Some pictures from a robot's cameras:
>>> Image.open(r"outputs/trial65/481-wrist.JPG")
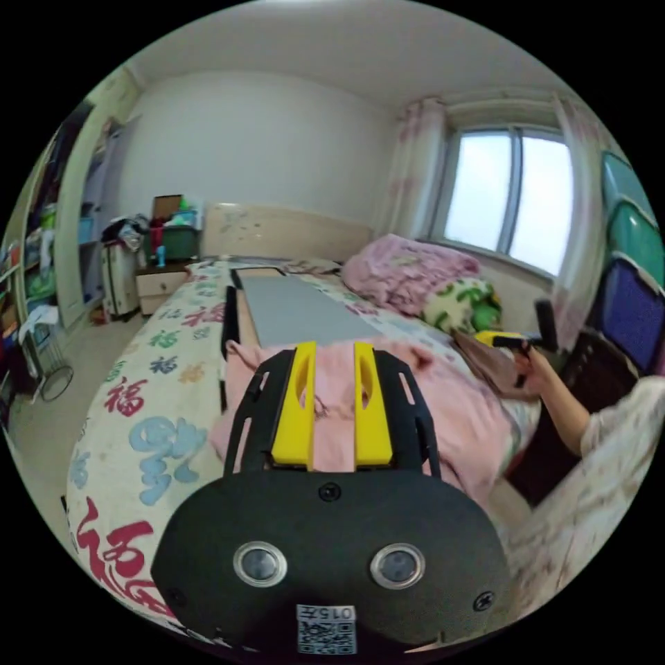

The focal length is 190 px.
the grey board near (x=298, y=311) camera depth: 3.6 ft
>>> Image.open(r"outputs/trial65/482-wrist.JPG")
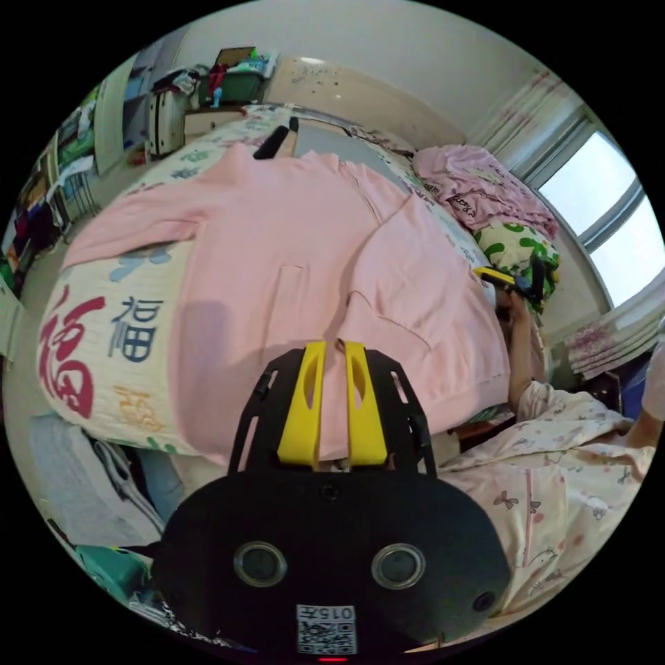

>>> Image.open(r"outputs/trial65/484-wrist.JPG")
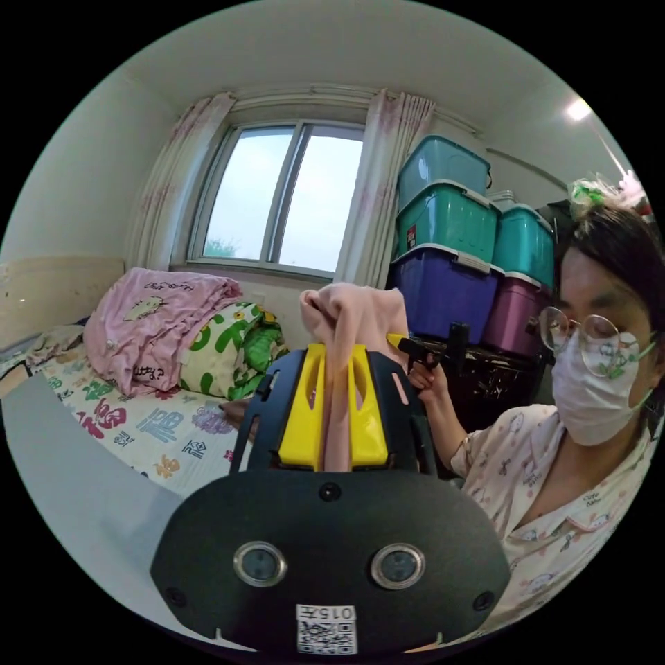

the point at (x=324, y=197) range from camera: 5.9 ft
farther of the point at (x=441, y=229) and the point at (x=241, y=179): the point at (x=241, y=179)
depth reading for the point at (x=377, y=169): 4.3 ft
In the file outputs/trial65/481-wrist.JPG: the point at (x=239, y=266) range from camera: 7.0 ft
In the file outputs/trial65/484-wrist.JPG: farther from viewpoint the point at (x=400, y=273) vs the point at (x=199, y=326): the point at (x=400, y=273)
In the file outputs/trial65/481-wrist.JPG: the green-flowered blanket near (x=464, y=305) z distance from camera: 4.1 ft
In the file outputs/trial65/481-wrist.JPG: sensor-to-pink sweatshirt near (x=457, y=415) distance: 1.7 ft
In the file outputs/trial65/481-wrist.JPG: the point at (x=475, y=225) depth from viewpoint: 6.2 ft
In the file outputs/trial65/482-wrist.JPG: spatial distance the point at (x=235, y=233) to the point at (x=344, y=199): 1.2 ft
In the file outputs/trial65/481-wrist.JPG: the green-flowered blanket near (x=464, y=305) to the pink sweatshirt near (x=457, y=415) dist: 3.5 ft
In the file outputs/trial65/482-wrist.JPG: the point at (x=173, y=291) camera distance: 0.8 ft
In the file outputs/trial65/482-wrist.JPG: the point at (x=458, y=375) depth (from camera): 1.3 ft
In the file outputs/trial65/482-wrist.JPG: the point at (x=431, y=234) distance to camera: 2.1 ft
